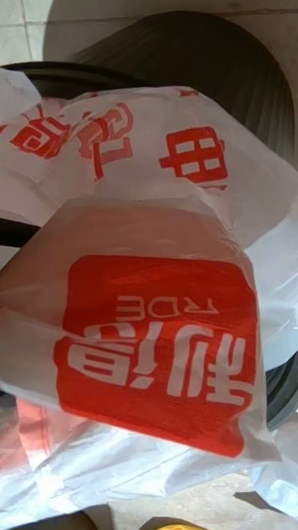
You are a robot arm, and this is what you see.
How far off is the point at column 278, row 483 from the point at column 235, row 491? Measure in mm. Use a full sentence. The Euclidean distance from the point at column 235, row 491 to the point at column 278, row 483 measures 208 millimetres.
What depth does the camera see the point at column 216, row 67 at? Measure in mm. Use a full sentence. From the viewpoint of this photo, the point at column 216, row 67 is 366 millimetres away.
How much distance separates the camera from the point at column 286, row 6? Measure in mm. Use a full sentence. The point at column 286, row 6 is at a depth of 427 millimetres.
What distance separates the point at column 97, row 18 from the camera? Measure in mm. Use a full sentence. From the viewpoint of this photo, the point at column 97, row 18 is 469 millimetres away.
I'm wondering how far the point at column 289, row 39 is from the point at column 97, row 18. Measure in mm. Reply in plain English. Straight-line distance, the point at column 97, row 18 to the point at column 289, row 39: 167 millimetres.
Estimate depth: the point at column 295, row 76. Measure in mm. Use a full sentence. From the lens, the point at column 295, row 76 is about 455 millimetres away.
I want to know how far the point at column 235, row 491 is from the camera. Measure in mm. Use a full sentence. The distance from the camera to the point at column 235, row 491 is 799 millimetres.
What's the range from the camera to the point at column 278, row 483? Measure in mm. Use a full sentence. The point at column 278, row 483 has a depth from the camera of 611 millimetres.
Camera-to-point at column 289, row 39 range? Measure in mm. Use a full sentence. The point at column 289, row 39 has a depth from the camera of 440 millimetres.
